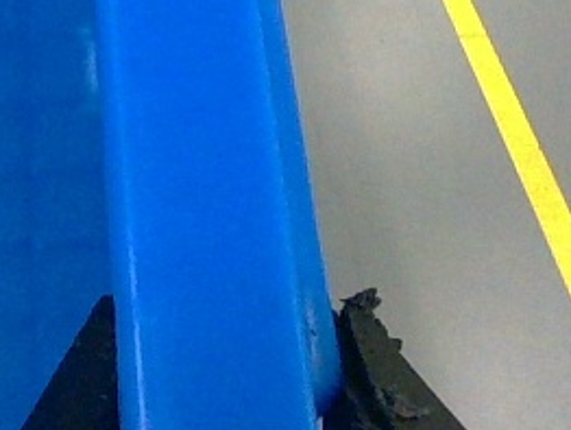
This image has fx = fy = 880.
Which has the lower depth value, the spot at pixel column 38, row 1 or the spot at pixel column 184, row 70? The spot at pixel column 184, row 70.
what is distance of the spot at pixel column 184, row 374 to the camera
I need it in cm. 7.2 cm.
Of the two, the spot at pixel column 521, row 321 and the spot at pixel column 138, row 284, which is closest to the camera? The spot at pixel column 138, row 284.
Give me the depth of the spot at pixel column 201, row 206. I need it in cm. 7.6 cm.
